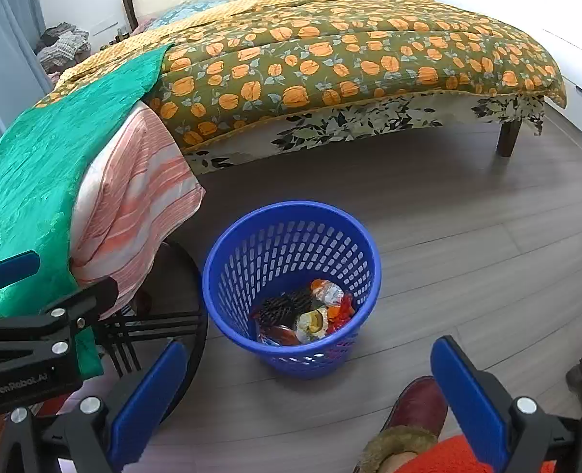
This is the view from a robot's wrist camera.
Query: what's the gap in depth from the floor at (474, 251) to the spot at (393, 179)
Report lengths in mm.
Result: ~198 millimetres.
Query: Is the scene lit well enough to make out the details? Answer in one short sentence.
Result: Yes, the scene is bright enough to see clearly, though it is darker under the bed.
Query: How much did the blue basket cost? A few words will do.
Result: Can't tell from the photo.
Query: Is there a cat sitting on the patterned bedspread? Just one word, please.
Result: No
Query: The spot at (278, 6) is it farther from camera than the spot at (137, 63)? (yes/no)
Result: Yes.
